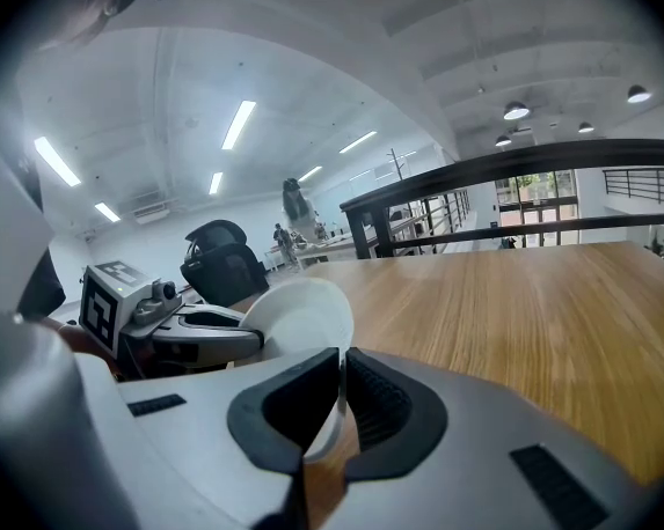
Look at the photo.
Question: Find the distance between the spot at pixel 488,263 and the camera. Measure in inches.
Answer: 12.9 inches, roughly.

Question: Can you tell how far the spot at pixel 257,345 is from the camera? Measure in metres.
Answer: Depth: 0.157 metres.

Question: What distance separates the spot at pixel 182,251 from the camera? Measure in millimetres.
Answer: Its depth is about 4463 millimetres.

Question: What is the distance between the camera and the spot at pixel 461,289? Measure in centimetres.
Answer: Somewhere near 28.0 centimetres.

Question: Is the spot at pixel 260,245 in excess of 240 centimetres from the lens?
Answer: yes

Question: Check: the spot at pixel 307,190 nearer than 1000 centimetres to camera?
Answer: yes

